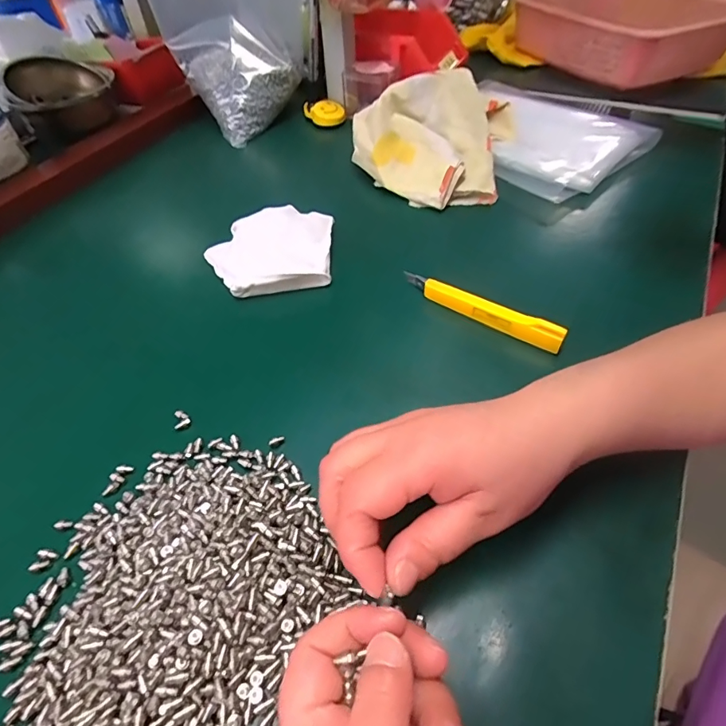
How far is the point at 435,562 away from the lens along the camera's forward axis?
0.196 meters

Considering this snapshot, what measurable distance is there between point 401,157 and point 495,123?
12.7cm

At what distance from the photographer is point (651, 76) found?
628 mm

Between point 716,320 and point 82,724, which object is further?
point 716,320

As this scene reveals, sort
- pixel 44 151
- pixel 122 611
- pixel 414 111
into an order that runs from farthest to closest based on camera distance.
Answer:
1. pixel 44 151
2. pixel 414 111
3. pixel 122 611

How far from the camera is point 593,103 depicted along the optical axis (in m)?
0.598

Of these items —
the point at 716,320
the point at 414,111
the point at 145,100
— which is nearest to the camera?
the point at 716,320

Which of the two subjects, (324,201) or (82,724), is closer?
(82,724)

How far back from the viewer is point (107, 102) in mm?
567

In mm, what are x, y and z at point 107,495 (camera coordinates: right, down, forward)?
(-156, 81, 278)

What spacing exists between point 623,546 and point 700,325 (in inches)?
5.73

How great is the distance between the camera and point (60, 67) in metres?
0.562

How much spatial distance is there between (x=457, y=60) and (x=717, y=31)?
1.023 ft

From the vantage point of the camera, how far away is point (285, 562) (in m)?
0.237

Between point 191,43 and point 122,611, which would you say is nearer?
point 122,611

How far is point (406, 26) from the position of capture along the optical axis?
0.649 meters

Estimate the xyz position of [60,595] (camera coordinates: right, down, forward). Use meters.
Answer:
(-0.161, 0.124, 0.242)

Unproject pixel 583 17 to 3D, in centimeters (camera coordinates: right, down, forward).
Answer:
(28.8, -45.1, 59.6)

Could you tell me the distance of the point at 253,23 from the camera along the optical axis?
0.540 meters

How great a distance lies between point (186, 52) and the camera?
56.9 cm

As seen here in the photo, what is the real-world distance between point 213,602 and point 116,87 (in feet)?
2.086

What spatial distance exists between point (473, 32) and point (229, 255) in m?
0.650

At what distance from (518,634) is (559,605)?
2.7cm
